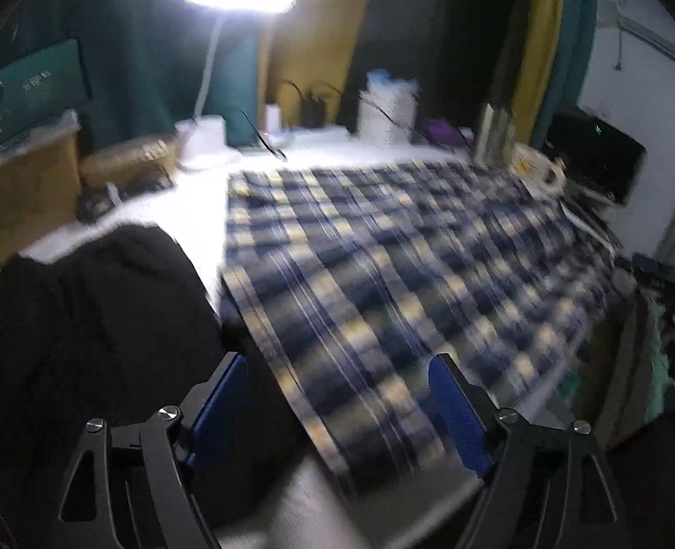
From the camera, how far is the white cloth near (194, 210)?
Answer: That's 30.3 cm.
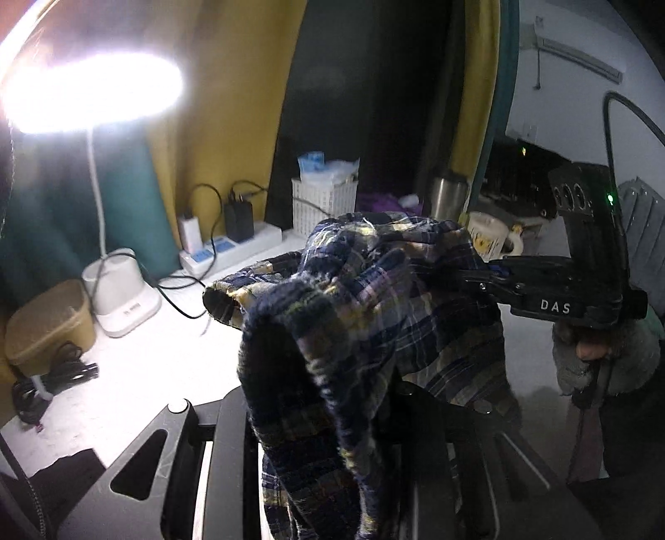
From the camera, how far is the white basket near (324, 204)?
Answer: That's 42.9 cm.
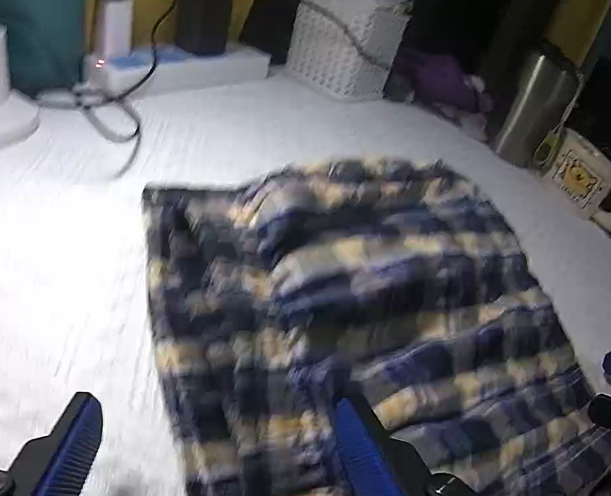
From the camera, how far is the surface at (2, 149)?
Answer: That's 21.8 cm.
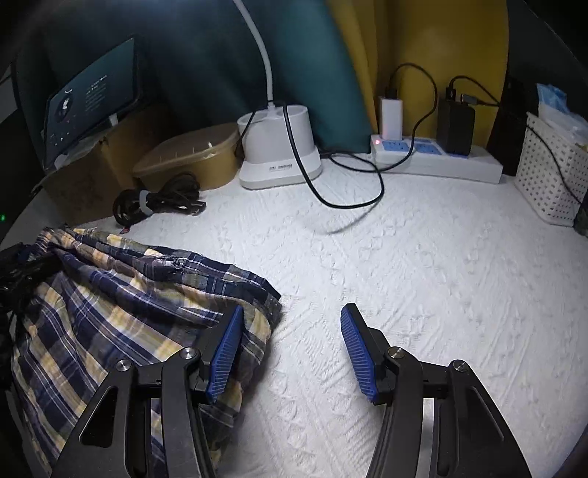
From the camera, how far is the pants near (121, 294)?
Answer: That's 11.6 cm.
